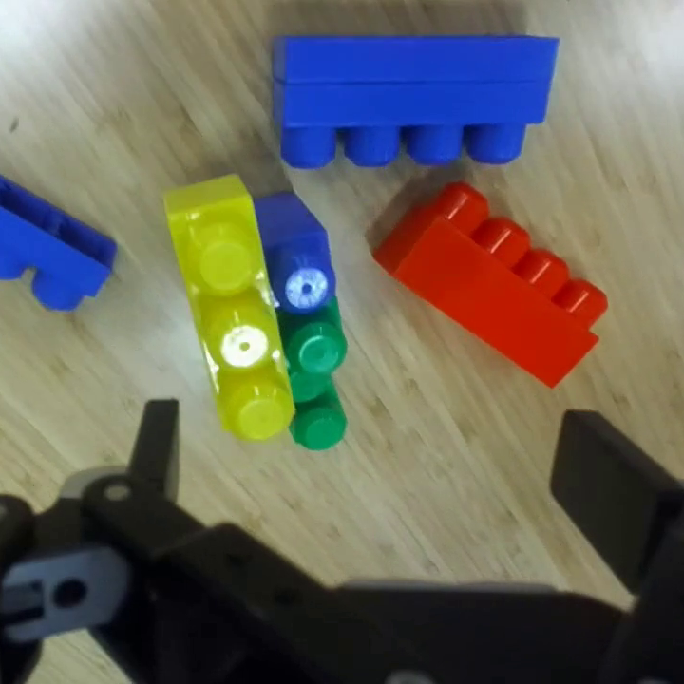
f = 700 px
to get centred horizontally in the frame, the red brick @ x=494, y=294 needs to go left.
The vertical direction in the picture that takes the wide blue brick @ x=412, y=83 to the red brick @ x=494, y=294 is down.
